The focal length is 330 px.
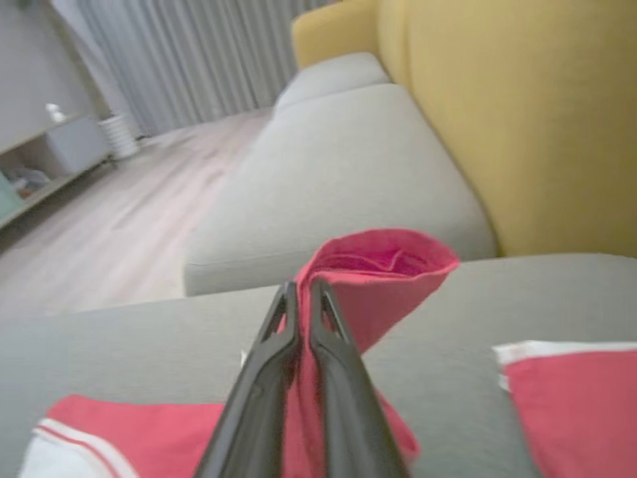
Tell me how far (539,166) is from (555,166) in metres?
0.019

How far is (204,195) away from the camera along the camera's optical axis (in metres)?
1.784

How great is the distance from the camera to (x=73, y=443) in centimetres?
24.9

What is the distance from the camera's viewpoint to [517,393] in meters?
0.218

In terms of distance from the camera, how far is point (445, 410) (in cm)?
23.7

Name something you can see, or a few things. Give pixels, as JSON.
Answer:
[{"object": "garment", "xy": [380, 279]}]

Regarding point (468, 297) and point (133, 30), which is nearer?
point (468, 297)

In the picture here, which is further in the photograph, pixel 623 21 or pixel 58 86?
pixel 58 86

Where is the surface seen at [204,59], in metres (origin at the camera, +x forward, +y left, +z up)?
(3.263, 1.123, 1.756)

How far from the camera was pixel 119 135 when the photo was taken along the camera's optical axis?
2.919m

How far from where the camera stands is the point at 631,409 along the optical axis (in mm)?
184

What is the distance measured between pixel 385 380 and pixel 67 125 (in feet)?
9.724

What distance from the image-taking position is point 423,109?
1.083 m

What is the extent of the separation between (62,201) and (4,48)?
116.6 centimetres

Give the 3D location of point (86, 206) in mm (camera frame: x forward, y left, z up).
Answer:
(2129, 1564, 220)

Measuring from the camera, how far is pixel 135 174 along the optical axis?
2490 mm

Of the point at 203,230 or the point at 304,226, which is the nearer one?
the point at 304,226

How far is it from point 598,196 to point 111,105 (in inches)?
147.84
